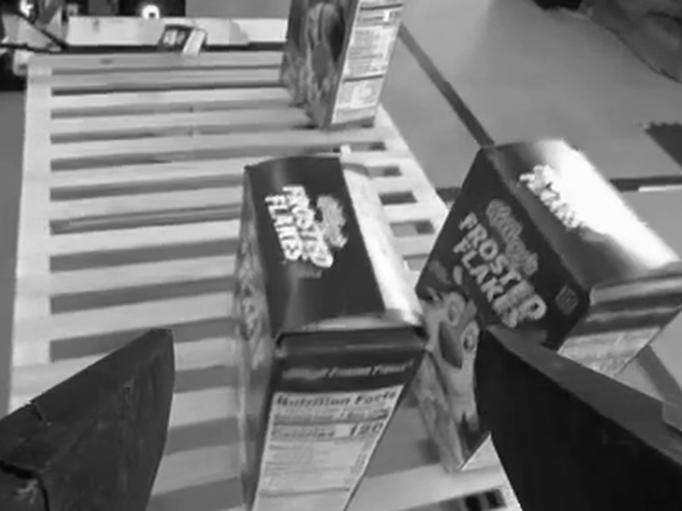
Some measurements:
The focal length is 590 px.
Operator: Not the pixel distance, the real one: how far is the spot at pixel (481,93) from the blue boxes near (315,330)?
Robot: approx 2.565 metres
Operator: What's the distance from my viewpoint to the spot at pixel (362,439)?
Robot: 0.181 metres from the camera.
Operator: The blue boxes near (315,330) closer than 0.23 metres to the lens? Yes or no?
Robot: yes
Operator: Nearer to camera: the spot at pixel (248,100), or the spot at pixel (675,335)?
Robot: The closer one is the spot at pixel (248,100).
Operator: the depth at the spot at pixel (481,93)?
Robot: I'd say 2.543 metres.
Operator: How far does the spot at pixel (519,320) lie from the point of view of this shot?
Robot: It's about 0.204 metres away.
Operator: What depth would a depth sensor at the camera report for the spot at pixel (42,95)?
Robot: Approximately 0.387 metres.
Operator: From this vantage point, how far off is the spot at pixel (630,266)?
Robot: Somewhere near 0.182 metres.
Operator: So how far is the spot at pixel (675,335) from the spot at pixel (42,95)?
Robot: Looks like 1.829 metres.
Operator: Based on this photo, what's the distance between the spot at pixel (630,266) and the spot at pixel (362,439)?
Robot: Best guess: 0.094 metres.
